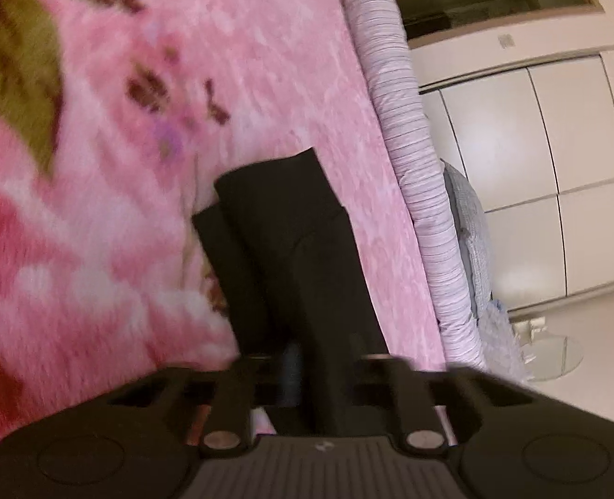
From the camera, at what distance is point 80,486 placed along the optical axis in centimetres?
4.0

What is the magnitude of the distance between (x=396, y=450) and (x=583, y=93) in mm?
2507

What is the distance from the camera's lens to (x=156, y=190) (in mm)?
124

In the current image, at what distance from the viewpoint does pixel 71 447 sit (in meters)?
0.049

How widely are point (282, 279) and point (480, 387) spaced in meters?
0.103

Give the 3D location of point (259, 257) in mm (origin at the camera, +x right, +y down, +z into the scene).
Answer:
(-22, 3, 160)

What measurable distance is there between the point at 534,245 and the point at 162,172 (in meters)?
2.496

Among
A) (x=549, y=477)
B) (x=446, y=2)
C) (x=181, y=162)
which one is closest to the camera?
(x=549, y=477)

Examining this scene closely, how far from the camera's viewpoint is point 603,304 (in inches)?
73.53

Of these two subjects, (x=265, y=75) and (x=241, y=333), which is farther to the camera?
(x=265, y=75)

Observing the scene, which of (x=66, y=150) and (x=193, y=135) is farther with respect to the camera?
(x=193, y=135)

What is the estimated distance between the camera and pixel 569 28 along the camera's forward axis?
54.40 inches

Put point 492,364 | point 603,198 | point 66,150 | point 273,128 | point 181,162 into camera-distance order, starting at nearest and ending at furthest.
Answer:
point 66,150
point 181,162
point 273,128
point 492,364
point 603,198

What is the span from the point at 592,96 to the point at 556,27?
19.83 inches

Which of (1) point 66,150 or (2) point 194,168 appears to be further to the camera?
(2) point 194,168

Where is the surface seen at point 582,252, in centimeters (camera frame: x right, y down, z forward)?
(197.1, 1.1, 192.9)

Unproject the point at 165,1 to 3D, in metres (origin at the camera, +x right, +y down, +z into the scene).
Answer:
(-0.078, -0.133, 0.141)

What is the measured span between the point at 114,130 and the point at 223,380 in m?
0.092

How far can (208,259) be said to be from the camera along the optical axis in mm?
146

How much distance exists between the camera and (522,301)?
221.8 centimetres

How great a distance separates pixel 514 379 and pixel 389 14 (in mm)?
1334

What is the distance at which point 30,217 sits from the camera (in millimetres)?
74

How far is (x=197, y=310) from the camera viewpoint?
13.2 cm
